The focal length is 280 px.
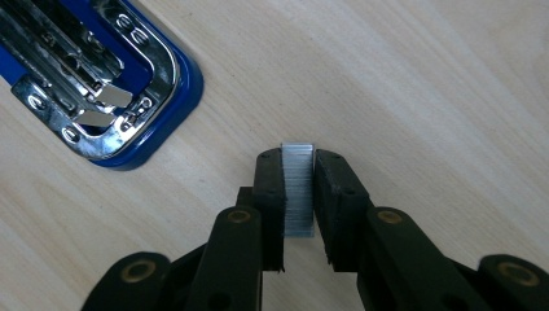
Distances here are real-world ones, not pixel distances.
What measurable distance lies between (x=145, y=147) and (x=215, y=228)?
6.2 cm

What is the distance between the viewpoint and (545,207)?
11.5 cm

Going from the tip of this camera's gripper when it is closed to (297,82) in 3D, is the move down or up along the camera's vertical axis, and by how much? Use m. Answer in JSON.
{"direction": "up", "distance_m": 0.037}

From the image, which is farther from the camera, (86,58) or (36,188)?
(36,188)

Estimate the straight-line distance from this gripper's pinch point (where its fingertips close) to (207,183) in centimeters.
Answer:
3.8

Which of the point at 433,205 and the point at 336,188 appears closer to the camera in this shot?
the point at 336,188

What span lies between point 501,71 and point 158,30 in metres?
0.139

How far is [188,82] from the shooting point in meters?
0.108

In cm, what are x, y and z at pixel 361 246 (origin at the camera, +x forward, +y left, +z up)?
(7.4, -2.3, -2.4)

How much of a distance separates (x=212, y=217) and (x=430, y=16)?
0.123m

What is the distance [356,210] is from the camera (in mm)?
73

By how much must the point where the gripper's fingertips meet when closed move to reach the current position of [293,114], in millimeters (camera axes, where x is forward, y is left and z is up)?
(5, 1, 23)

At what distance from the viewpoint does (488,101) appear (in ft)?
0.377

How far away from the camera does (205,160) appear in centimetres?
11.9

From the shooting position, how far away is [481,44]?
0.375 feet

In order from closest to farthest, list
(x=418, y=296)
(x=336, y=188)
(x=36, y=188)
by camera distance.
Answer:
(x=418, y=296), (x=336, y=188), (x=36, y=188)

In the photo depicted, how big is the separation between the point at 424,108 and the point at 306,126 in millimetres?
49

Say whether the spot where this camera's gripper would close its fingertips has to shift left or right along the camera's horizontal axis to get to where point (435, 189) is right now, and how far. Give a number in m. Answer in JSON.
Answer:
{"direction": "right", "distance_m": 0.058}

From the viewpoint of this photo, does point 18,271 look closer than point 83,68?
No

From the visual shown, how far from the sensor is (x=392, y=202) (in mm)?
117

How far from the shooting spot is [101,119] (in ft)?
0.339

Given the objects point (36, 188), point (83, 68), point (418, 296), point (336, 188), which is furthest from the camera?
point (36, 188)

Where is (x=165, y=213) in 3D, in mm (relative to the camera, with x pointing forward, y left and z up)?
(120, 47, -25)

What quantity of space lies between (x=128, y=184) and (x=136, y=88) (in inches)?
1.68

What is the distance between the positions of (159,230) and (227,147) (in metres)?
0.046

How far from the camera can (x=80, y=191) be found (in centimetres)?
12.1

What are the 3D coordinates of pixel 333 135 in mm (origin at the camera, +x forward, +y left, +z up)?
(117, -25, 8)
